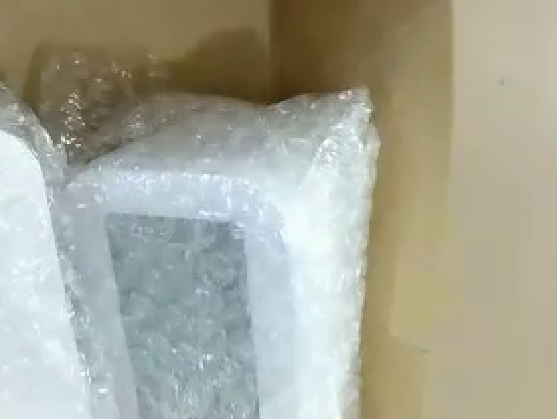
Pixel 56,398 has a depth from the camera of 17.5 centimetres.
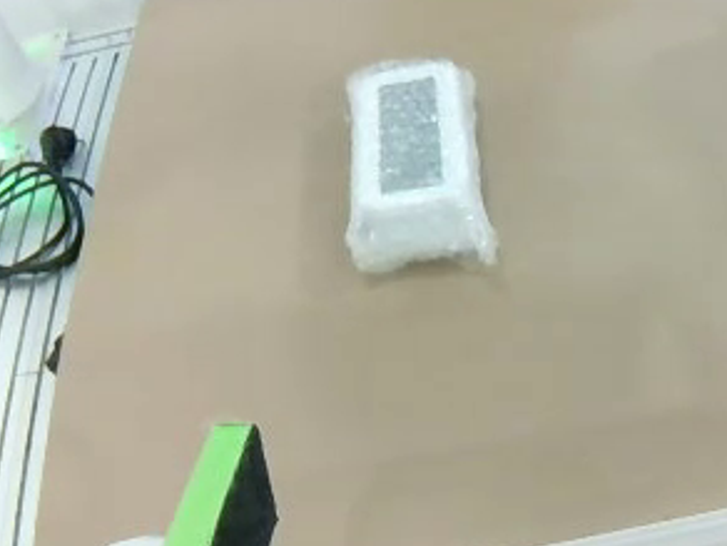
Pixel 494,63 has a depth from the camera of 70.4 centimetres.
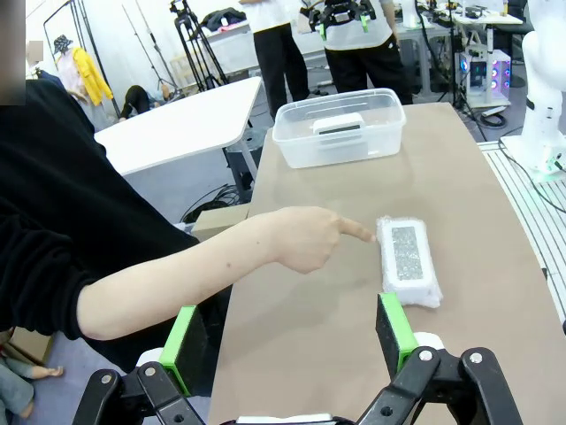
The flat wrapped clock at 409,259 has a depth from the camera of 49.3 centimetres.
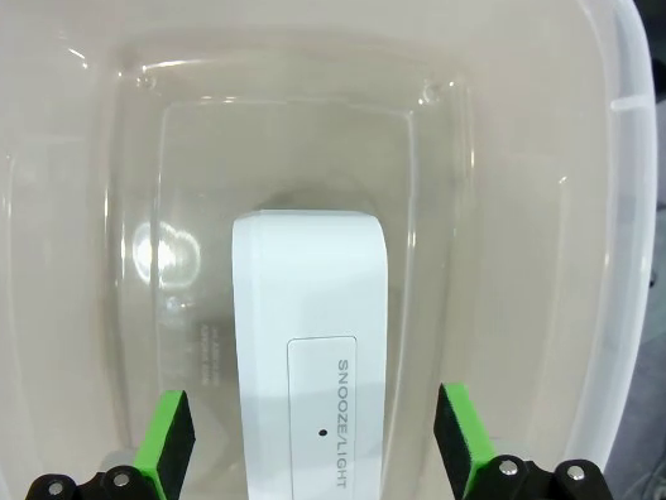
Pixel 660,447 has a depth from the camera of 133.4 centimetres.
